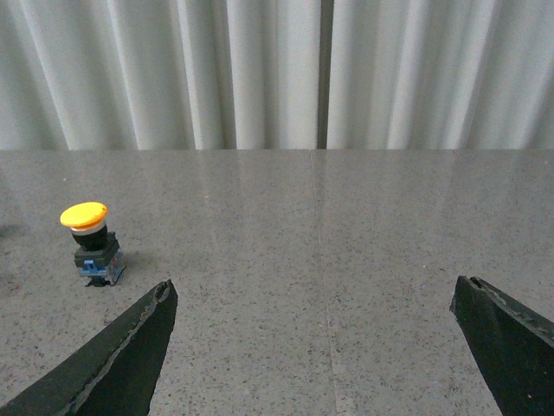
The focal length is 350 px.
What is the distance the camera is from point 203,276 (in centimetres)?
34.8

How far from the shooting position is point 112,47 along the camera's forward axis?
1.986 ft

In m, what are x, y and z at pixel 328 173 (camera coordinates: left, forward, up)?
(-0.083, 0.561, 0.062)

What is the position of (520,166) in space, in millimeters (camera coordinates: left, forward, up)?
(-414, 581, 77)

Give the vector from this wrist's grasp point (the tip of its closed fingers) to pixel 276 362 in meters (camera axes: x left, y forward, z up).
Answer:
(0.008, 0.162, -0.092)

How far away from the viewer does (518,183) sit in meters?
0.529

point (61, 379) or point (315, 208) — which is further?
point (315, 208)

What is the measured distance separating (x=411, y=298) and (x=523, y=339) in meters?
0.259

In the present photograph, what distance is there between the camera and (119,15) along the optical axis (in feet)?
1.828

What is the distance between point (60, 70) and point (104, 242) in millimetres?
454

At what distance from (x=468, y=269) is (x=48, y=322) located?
403 mm

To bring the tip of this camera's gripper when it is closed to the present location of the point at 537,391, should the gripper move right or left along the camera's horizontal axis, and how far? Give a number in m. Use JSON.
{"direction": "right", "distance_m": 0.047}

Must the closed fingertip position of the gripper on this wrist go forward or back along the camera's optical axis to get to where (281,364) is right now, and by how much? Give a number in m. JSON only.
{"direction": "forward", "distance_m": 0.160}

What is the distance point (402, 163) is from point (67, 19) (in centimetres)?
62.0

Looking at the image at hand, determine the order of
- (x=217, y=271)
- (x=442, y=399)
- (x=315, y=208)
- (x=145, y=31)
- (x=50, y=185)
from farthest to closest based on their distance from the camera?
(x=145, y=31) → (x=50, y=185) → (x=315, y=208) → (x=217, y=271) → (x=442, y=399)

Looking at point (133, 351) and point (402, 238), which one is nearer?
point (133, 351)

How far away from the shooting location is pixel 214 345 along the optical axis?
276 millimetres

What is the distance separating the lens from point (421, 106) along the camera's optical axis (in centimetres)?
64.3

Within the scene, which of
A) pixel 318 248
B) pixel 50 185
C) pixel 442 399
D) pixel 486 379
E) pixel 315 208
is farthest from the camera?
pixel 50 185

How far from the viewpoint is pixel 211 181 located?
53.9 centimetres

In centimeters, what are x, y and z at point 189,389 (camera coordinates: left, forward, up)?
(6.3, 24.4, -12.7)

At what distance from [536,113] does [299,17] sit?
0.469 m

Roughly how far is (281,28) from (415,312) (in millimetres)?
499

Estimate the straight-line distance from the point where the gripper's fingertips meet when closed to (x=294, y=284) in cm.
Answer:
24.1

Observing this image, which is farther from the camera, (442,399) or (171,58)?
(171,58)

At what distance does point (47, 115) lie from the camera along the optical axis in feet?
2.223

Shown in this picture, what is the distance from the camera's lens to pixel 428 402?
235 mm
